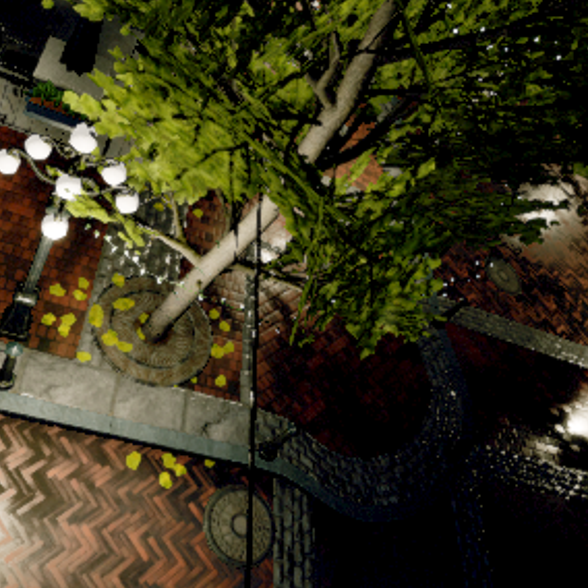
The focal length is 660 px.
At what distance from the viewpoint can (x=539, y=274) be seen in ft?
52.9

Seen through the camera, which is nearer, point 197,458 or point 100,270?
point 197,458

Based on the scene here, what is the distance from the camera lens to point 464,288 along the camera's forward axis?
14.4 m

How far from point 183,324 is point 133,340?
874 millimetres

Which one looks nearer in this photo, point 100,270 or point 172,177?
point 172,177

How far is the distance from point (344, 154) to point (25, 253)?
5.47m

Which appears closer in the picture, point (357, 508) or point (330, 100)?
point (330, 100)

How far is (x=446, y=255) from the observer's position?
1471 cm

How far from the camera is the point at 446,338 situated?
42.4ft

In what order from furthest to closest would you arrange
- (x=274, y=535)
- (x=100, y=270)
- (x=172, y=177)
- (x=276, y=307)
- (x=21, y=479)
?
(x=276, y=307)
(x=100, y=270)
(x=274, y=535)
(x=21, y=479)
(x=172, y=177)

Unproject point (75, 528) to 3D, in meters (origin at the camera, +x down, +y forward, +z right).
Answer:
(2.73, 7.95, -2.59)

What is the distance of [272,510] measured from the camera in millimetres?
9350

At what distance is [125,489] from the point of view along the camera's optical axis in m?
8.48

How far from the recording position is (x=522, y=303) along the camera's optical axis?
1510 cm

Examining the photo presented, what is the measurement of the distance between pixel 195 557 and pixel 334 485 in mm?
2402

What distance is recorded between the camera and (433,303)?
13311 millimetres

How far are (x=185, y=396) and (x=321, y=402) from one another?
7.62ft

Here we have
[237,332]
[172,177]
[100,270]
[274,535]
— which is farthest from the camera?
[237,332]

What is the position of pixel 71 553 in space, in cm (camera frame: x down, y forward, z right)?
(295, 779, -258)

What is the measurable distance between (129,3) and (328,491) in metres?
7.51

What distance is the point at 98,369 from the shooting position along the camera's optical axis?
9.00 m

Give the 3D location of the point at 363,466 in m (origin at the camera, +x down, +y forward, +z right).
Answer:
(2.58, 10.46, 1.03)

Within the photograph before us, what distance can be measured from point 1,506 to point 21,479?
1.21 ft
